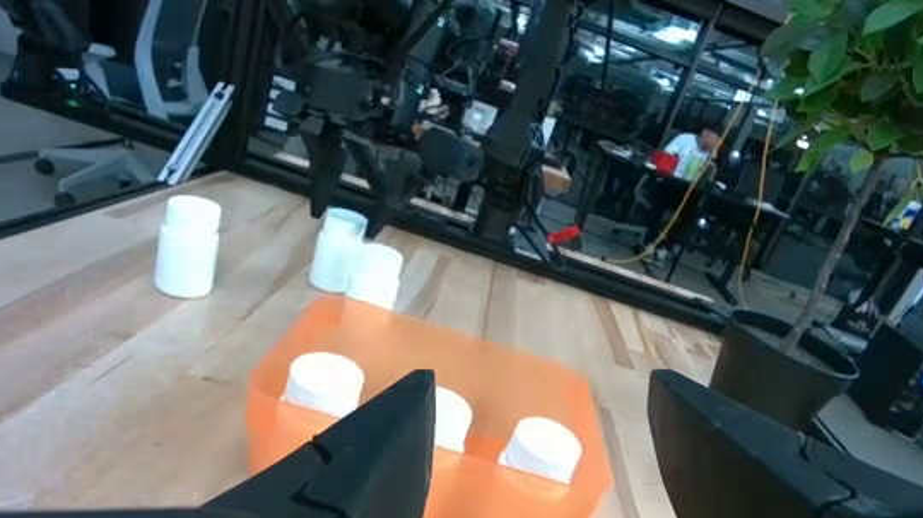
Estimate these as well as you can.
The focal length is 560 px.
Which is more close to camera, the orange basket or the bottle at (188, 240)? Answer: orange basket
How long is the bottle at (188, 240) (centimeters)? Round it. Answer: 8
